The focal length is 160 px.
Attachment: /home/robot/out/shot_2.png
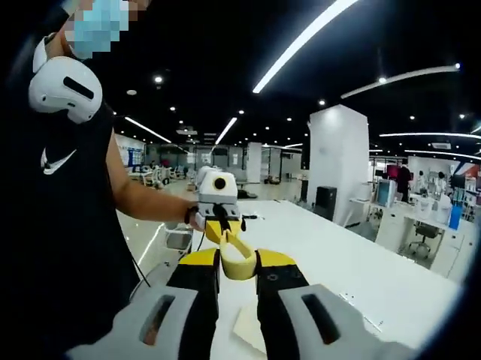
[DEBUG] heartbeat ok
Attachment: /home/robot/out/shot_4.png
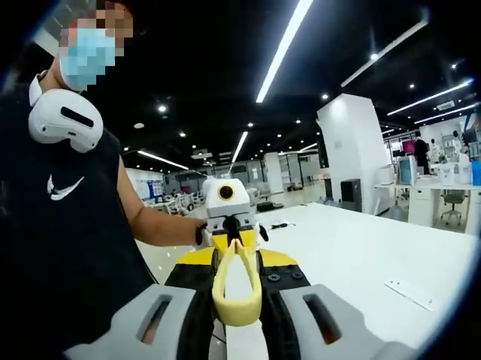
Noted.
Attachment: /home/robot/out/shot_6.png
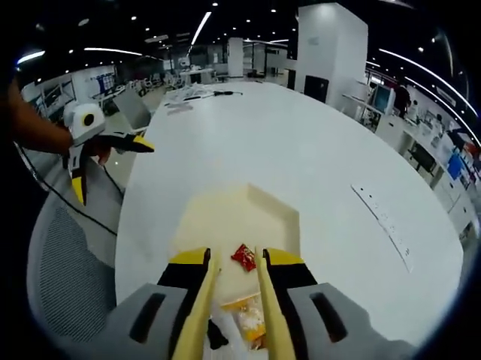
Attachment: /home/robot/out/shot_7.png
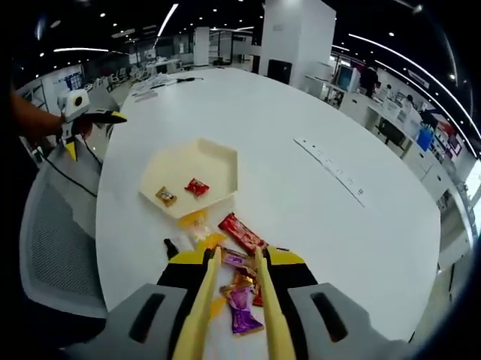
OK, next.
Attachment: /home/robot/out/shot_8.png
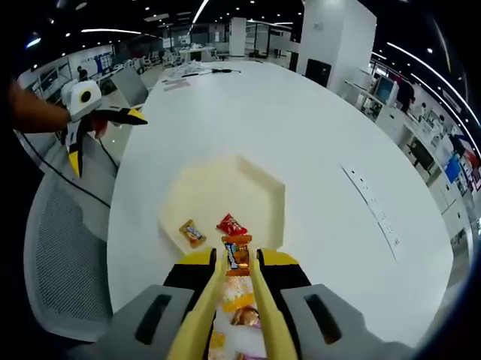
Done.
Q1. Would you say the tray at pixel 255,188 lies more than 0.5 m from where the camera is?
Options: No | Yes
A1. No

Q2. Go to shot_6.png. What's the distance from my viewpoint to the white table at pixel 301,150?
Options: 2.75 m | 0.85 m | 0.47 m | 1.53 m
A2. 0.47 m

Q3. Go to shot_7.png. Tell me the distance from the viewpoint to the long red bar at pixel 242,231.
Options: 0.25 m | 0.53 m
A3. 0.25 m

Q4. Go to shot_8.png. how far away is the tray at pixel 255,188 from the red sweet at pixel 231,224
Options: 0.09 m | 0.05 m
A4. 0.09 m

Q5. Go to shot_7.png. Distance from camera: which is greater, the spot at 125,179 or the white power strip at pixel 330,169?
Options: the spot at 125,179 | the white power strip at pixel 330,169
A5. the white power strip at pixel 330,169

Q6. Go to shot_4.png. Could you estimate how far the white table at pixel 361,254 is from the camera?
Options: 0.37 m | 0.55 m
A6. 0.55 m

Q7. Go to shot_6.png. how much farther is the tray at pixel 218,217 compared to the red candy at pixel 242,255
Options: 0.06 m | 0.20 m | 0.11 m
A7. 0.06 m

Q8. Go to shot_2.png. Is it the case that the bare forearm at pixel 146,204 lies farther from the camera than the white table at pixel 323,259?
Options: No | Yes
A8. No

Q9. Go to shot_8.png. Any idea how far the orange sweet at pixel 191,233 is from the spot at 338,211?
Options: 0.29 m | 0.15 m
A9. 0.29 m

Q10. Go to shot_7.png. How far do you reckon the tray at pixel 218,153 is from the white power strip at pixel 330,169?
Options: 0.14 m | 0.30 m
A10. 0.30 m

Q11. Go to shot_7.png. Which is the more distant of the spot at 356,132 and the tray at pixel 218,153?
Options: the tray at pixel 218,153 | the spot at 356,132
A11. the spot at 356,132

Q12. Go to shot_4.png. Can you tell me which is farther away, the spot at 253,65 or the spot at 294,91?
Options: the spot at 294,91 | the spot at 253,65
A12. the spot at 294,91

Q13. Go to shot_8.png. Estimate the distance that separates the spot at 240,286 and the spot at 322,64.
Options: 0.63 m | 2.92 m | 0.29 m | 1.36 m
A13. 2.92 m

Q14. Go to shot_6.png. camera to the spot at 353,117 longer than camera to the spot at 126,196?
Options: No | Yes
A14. Yes

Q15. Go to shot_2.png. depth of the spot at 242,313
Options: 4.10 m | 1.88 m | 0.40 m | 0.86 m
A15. 0.40 m

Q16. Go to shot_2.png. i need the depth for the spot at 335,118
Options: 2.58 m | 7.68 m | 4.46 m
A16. 2.58 m

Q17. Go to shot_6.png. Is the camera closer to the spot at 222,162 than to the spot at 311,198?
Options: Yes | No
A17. No

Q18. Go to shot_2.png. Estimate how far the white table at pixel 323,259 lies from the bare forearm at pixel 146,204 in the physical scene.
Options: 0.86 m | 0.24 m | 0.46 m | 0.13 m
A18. 0.86 m

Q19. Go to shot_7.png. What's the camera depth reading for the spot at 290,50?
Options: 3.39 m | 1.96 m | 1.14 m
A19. 1.96 m

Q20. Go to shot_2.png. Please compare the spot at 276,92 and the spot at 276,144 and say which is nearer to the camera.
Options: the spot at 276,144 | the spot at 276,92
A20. the spot at 276,92

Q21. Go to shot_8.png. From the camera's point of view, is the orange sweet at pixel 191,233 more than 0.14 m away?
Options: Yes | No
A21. Yes

